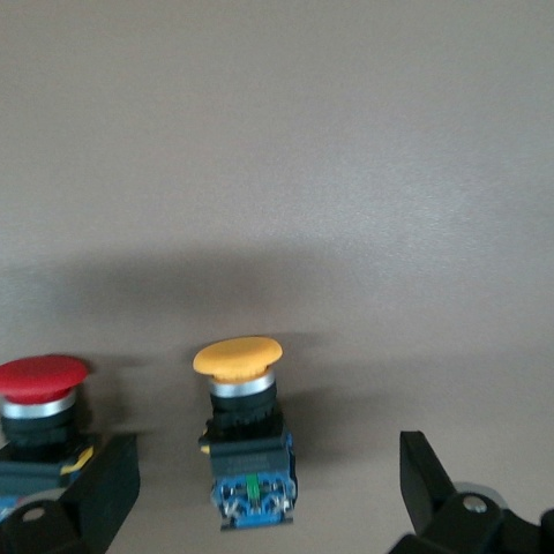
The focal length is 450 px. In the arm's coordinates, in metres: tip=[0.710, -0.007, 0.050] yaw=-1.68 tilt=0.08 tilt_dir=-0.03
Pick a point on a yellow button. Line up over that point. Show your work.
Yellow button: pixel (246, 433)
Where the gripper would land: (274, 408)
Gap right in the picture ≈ -0.012 m
Gap up in the picture ≈ -0.009 m
Picture right, in the arm's axes = (cos(yaw), sin(yaw)) = (cos(-1.68), sin(-1.68)) = (-0.109, -0.994)
Picture up, in the arm's axes = (-sin(yaw), cos(yaw)) = (0.994, -0.109)
Move = gap right × picture right + gap up × picture up = -0.012 × (-0.109, -0.994) + (-0.009) × (0.994, -0.109) = (-0.008, 0.013) m
Target = tip + move = (0.710, -0.007) + (-0.008, 0.013) = (0.702, 0.006) m
Length of the move = √((-0.008)² + 0.013²) = 0.015 m
Lined up before the move (within 0.02 m)? 0.015 < 0.02, so yes
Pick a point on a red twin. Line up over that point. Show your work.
Red twin: pixel (34, 421)
Where the gripper would land: (274, 408)
Gap right in the picture ≈ -0.103 m
Gap up in the picture ≈ -0.001 m
Picture right, in the arm's axes = (cos(yaw), sin(yaw)) = (cos(-1.68), sin(-1.68)) = (-0.109, -0.994)
Picture up, in the arm's axes = (-sin(yaw), cos(yaw)) = (0.994, -0.109)
Move = gap right × picture right + gap up × picture up = -0.103 × (-0.109, -0.994) + (-0.001) × (0.994, -0.109) = (0.010, 0.102) m
Target = tip + move = (0.710, -0.007) + (0.010, 0.102) = (0.720, 0.095) m
Length of the move = √(0.010² + 0.102²) = 0.102 m
Lined up before the move (within 0.02 m)? 0.102 ≥ 0.02, so no
